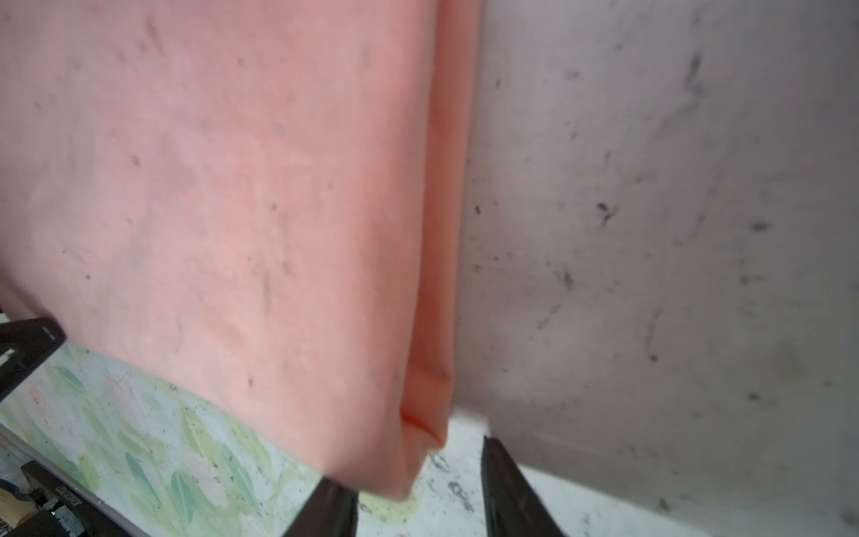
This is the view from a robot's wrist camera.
* **the dusty-pink garment located at (x=234, y=146) axial distance ahead of gripper:** 1.8cm
* **TCP centering move for the dusty-pink garment located at (x=234, y=146):** 4.4cm left and 8.2cm up
